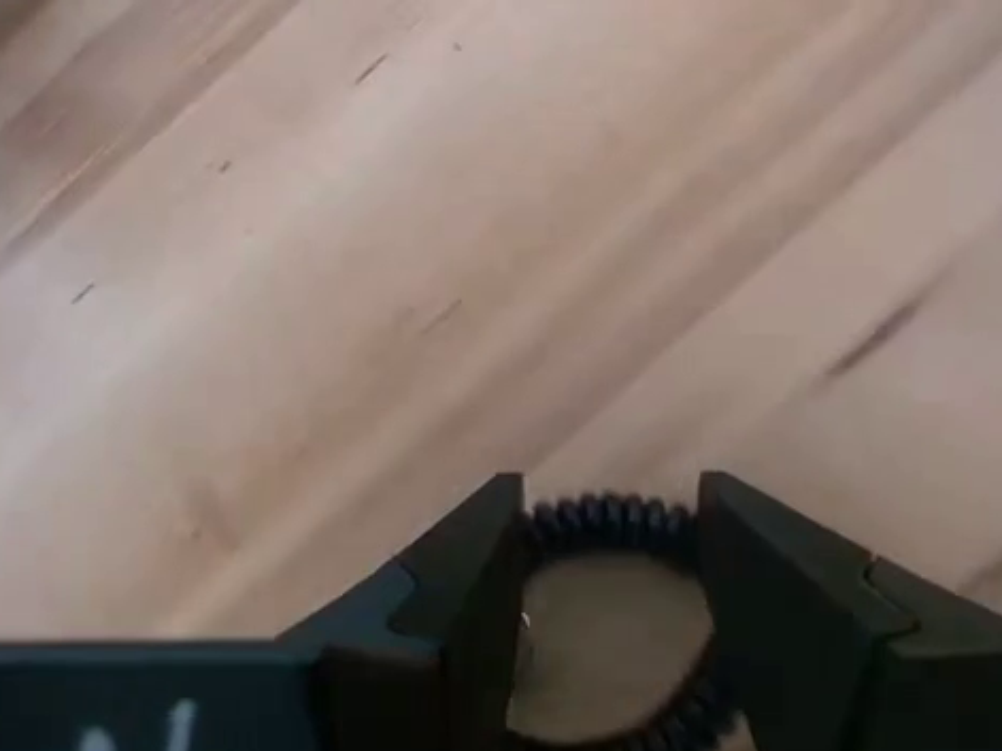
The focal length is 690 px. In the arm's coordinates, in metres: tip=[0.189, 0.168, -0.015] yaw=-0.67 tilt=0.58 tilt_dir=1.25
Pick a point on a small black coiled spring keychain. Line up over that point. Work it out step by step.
Small black coiled spring keychain: pixel (607, 524)
Spot straight below the gripper: (616, 510)
Offset right in the image ≈ -0.002 m
Offset up in the image ≈ -0.003 m
Image right, in the arm's axes = (cos(yaw), sin(yaw)) = (cos(-0.67), sin(-0.67)) = (0.784, -0.621)
Image up, in the arm's axes = (-sin(yaw), cos(yaw)) = (0.621, 0.784)
Move = offset right · image right + offset up · image up = -0.002 · (0.784, -0.621) + (-0.003) · (0.621, 0.784) = (-0.003, -0.001) m
Target = tip + move = (0.189, 0.168) + (-0.003, -0.001) = (0.186, 0.167) m
Distance to move = √((-0.003)² + (-0.001)²) = 0.003 m
Lined up to begin with (within 0.02 m)? 0.003 < 0.02, so yes
